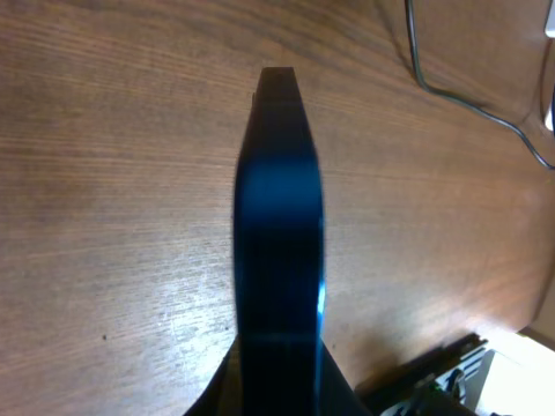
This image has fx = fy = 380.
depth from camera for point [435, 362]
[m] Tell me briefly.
Estimated at 0.51 m.

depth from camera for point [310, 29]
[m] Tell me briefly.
Estimated at 0.23 m.

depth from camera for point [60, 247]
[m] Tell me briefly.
Estimated at 0.18 m.

